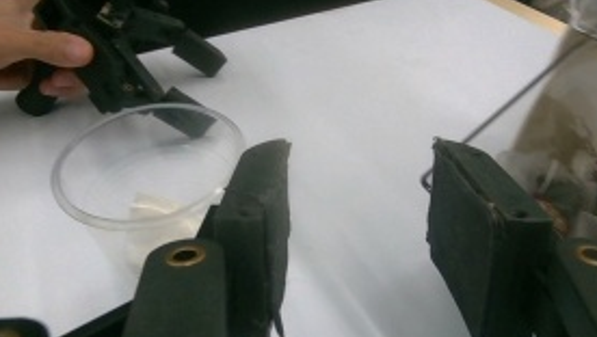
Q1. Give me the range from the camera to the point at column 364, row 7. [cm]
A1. Somewhere near 49.5 centimetres.

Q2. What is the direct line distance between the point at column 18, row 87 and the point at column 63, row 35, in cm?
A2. About 8.1 centimetres apart.

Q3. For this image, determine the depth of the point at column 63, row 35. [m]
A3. It's roughly 0.278 metres from the lens.

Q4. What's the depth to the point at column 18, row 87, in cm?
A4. The depth is 33.1 centimetres.

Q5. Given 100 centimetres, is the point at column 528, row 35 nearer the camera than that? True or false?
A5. true

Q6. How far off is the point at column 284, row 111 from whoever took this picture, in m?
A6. Estimated at 0.358 metres.

